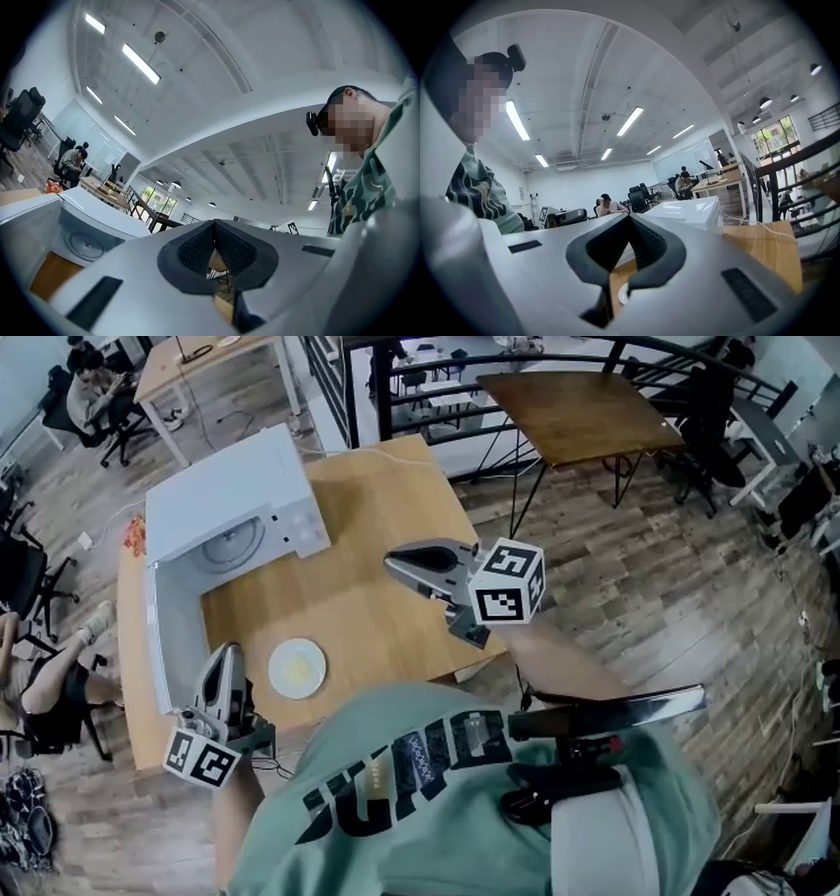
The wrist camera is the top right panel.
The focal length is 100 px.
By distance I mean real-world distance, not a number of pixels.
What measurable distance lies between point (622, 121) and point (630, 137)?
1370 millimetres

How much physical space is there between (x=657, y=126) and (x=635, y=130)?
1.249 meters

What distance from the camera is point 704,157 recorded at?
14.176 feet

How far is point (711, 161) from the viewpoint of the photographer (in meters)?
4.083

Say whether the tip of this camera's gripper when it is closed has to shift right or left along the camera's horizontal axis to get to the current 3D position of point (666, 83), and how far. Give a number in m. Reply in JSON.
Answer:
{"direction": "right", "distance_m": 1.027}

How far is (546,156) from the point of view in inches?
143.77

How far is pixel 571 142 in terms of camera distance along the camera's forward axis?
3.505m

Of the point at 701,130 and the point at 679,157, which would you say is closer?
the point at 701,130

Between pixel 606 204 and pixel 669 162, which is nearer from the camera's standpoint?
pixel 606 204

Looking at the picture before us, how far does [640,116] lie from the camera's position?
3.644 m

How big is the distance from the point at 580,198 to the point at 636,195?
3136 millimetres

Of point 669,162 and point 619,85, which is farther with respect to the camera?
point 669,162

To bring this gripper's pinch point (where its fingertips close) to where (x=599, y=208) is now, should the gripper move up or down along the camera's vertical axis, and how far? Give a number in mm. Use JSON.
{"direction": "down", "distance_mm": 736}

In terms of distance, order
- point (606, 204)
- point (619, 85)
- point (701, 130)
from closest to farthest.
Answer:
point (606, 204)
point (619, 85)
point (701, 130)

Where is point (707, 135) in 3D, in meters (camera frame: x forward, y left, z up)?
(4.087, -3.772, 1.512)

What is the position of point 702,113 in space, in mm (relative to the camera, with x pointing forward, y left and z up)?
(4019, -3664, 2681)

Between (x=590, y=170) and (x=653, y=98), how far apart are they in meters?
4.442

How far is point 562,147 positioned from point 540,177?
2145mm

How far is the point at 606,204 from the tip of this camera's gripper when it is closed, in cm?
190.3

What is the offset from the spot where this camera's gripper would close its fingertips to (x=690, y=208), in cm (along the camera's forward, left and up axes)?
(37.6, -34.3, -18.5)

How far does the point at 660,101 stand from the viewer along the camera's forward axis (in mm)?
3036

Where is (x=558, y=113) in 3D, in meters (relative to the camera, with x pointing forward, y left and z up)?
(2.093, 1.899, 1.395)

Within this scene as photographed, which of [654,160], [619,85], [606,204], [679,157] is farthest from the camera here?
[654,160]

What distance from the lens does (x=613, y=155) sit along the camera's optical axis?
18.701ft

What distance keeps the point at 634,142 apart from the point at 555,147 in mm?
4032

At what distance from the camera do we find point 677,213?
0.486 meters

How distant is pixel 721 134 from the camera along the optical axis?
3.613 m
